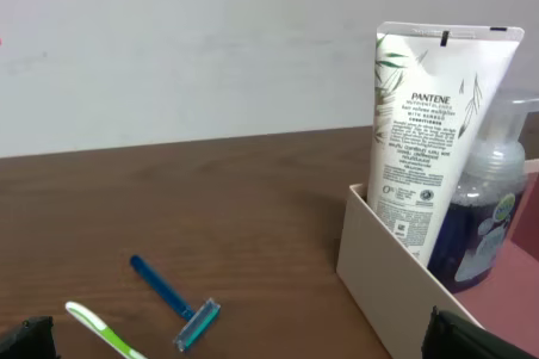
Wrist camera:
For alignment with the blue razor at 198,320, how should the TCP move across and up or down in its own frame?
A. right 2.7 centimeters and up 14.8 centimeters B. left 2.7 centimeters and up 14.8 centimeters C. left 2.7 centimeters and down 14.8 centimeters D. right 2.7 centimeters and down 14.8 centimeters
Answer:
C. left 2.7 centimeters and down 14.8 centimeters
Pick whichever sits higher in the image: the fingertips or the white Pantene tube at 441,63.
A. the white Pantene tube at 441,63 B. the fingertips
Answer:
A. the white Pantene tube at 441,63
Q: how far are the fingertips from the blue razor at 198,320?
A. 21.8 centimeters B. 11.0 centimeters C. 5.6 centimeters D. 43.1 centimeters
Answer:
A. 21.8 centimeters
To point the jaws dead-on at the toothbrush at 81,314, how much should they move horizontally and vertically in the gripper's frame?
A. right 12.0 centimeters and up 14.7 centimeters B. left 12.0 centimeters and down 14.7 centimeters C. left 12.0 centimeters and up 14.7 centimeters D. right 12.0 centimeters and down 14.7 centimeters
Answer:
B. left 12.0 centimeters and down 14.7 centimeters
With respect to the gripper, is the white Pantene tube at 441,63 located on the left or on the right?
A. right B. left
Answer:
A. right
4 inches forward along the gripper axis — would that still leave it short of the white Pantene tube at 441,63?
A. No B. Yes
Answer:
B. Yes
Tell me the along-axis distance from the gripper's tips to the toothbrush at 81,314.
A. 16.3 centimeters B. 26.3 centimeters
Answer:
A. 16.3 centimeters
